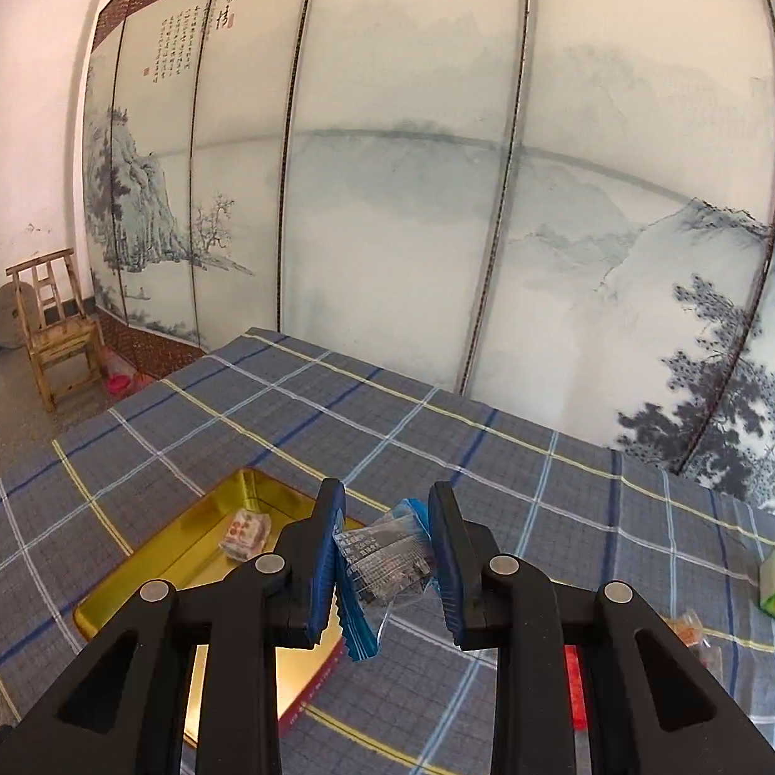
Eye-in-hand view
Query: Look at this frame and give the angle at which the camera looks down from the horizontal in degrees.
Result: 31
